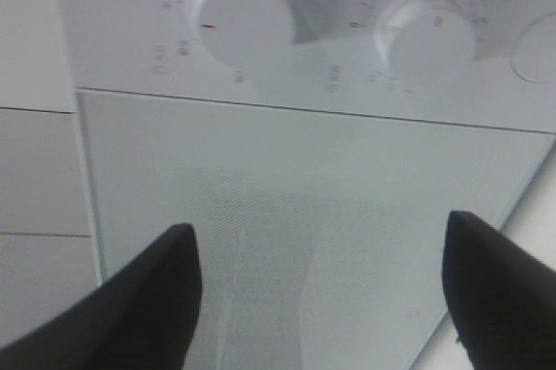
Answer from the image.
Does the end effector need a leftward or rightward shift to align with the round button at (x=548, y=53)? Right.
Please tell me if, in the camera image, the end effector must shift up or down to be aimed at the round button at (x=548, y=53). Move the hand up.
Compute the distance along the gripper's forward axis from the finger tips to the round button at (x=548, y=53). Approximately 11.0 centimeters.
